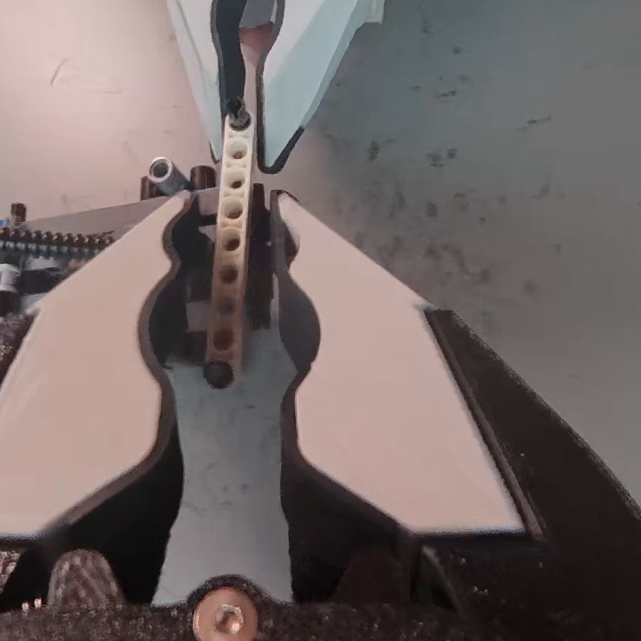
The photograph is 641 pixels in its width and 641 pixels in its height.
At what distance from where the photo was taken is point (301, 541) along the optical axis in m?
0.178

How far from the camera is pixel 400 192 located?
20.4 centimetres

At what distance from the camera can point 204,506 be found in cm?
18.5

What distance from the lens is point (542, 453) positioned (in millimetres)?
79

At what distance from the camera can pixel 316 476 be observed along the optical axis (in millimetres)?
73

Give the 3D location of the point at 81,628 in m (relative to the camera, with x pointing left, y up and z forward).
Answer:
(0.022, -0.028, 0.052)

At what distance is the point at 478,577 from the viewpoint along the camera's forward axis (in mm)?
66

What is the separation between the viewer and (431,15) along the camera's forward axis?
21.9 cm

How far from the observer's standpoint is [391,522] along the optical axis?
0.069 metres

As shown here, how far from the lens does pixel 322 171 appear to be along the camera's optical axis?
0.682 ft
